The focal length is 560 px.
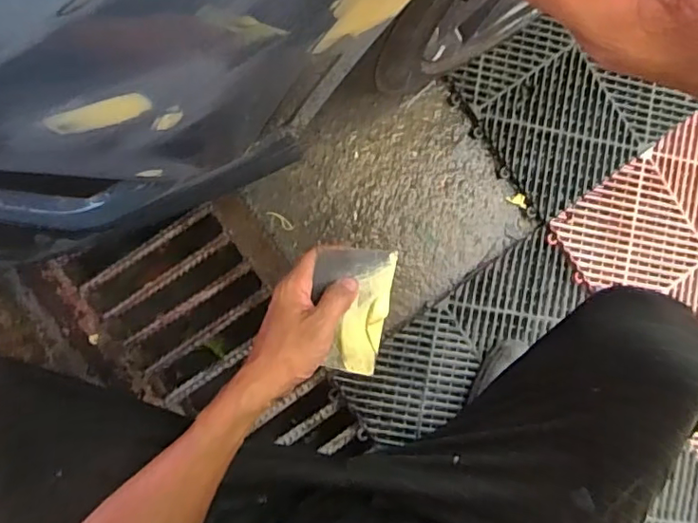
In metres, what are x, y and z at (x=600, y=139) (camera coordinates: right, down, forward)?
(0.384, -0.187, 0.845)

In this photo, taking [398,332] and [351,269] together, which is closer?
[351,269]

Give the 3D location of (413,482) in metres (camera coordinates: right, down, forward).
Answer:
(0.058, 0.197, 0.491)

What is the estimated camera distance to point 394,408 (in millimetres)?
827

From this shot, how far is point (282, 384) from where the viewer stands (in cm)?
46.5

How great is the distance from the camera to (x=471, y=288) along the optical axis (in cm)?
83.8

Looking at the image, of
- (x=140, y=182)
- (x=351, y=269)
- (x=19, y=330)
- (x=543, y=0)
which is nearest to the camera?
(x=543, y=0)

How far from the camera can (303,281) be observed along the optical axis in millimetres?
492

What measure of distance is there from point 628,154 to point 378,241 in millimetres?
410

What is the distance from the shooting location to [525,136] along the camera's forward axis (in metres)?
0.841

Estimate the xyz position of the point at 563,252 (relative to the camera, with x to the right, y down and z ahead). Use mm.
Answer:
(327, -13, 841)

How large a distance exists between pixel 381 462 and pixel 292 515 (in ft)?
0.398

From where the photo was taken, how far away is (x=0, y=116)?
24.5 centimetres

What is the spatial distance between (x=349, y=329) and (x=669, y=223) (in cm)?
61.7

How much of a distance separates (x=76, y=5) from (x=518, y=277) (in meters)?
0.750

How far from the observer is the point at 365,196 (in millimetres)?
827

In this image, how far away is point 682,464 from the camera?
871 millimetres

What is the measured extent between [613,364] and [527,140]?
50.9 cm

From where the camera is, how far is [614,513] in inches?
17.34

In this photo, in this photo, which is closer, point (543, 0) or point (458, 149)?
point (543, 0)

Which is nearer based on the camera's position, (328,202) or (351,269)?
(351,269)

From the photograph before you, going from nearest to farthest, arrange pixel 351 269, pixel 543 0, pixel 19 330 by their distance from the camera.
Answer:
pixel 543 0 → pixel 351 269 → pixel 19 330

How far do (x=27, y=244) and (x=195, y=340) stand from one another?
0.935 ft
